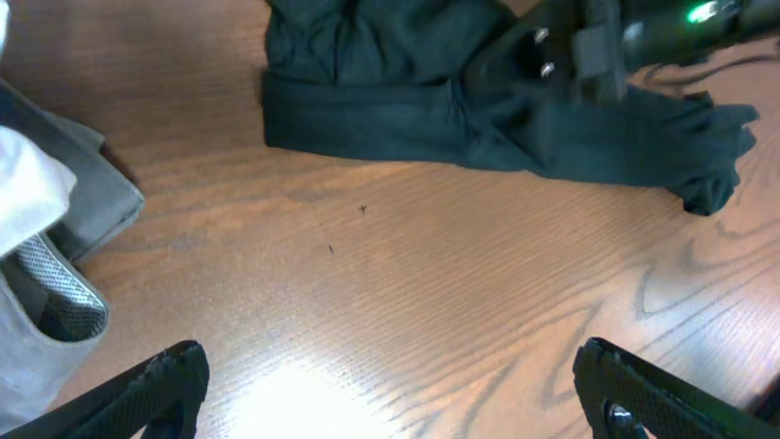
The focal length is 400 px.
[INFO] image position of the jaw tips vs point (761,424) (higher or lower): higher
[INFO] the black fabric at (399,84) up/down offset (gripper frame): 30 millimeters up
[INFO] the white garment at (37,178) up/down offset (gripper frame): 20 millimeters up
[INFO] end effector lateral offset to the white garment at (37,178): 137 millimeters to the left
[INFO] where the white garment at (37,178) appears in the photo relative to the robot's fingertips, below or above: above
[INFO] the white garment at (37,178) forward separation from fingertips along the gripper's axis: 72 millimeters
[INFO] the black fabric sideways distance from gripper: 5 millimeters to the right
